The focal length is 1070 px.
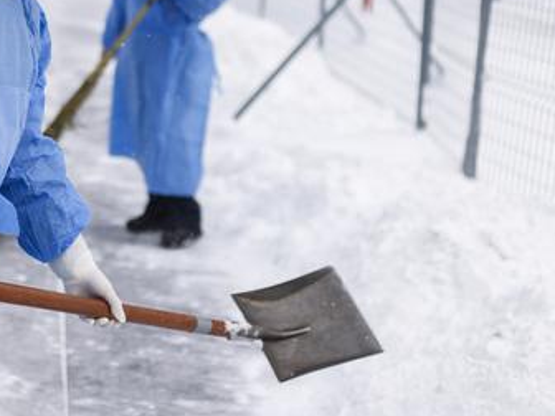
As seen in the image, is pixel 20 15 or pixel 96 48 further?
pixel 96 48

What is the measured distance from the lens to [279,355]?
2864mm

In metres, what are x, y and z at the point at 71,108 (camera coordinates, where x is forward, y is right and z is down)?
(5.48, -1.06, -0.52)

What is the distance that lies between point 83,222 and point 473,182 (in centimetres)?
328

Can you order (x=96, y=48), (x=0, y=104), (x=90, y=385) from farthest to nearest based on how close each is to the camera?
(x=96, y=48)
(x=90, y=385)
(x=0, y=104)

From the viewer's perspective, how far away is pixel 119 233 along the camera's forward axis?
17.6 ft

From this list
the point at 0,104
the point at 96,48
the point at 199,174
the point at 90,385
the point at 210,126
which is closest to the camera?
the point at 0,104

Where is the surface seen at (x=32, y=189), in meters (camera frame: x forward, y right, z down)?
(2.23, -0.52, -0.04)

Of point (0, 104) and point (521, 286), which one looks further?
point (521, 286)

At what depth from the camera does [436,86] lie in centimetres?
806

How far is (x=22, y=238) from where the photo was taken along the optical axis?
7.57ft

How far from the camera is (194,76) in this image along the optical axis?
5.08 metres

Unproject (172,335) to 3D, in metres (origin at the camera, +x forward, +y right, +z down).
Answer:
(4.26, -0.41, 0.51)

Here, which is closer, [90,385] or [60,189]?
[60,189]

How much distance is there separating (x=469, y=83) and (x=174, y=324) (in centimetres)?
579

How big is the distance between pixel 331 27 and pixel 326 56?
133 centimetres

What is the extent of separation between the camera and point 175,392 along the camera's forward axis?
12.4ft

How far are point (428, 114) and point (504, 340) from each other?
371 cm

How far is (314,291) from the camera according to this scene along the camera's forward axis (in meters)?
3.02

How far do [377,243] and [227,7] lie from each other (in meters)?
8.85

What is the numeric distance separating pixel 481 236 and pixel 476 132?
1.25m

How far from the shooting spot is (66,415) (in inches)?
138

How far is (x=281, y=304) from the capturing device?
3.00 m
